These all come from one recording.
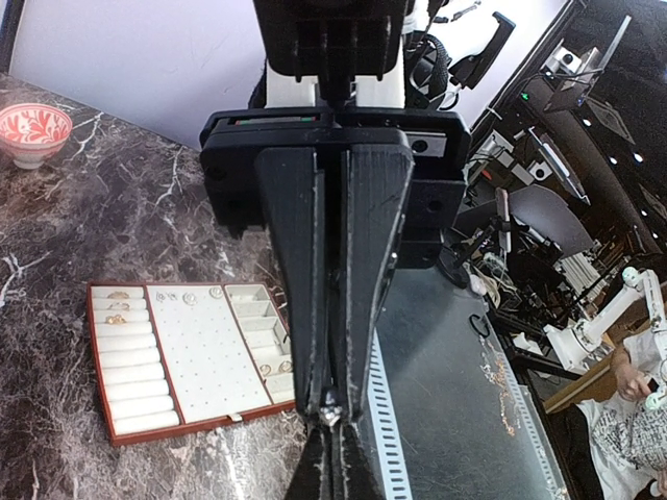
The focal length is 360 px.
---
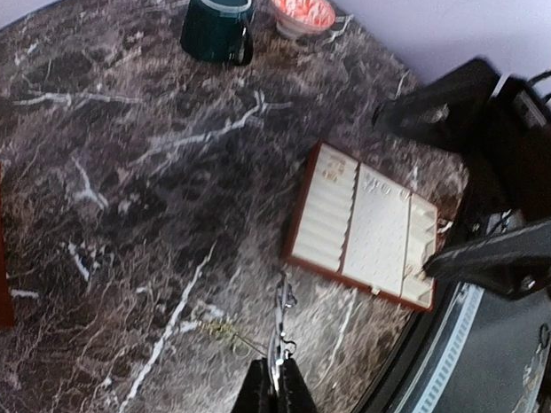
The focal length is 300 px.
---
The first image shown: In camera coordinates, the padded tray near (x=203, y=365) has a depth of 0.305 meters.
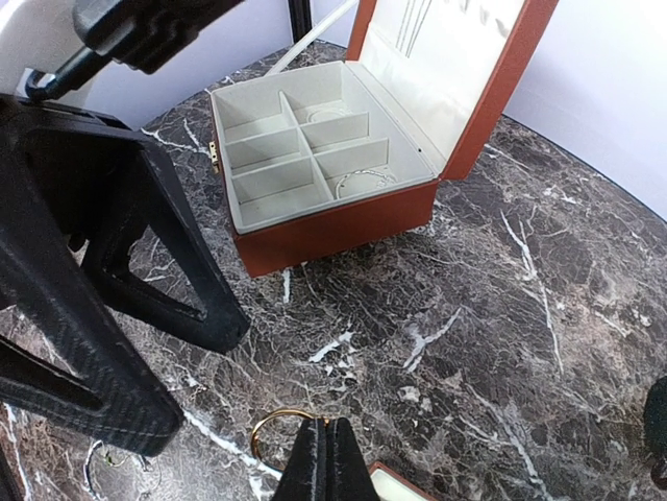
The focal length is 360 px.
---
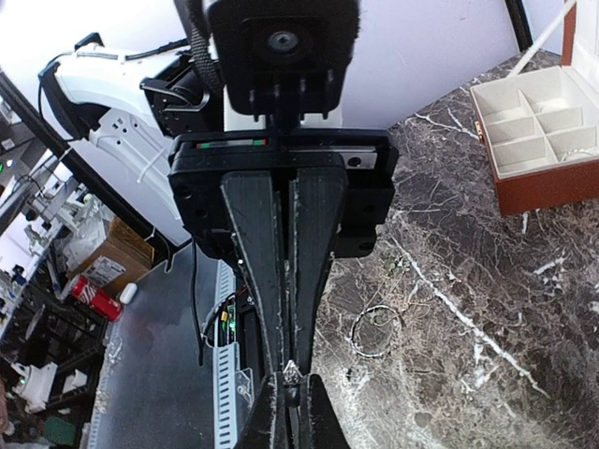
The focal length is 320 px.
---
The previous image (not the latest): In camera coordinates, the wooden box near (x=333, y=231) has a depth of 0.291 meters.
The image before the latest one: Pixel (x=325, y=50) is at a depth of 0.550 meters.
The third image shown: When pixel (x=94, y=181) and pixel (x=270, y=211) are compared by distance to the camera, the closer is pixel (x=94, y=181).
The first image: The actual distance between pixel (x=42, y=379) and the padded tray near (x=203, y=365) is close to 0.150 meters.
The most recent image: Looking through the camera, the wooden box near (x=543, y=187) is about 0.281 meters away.
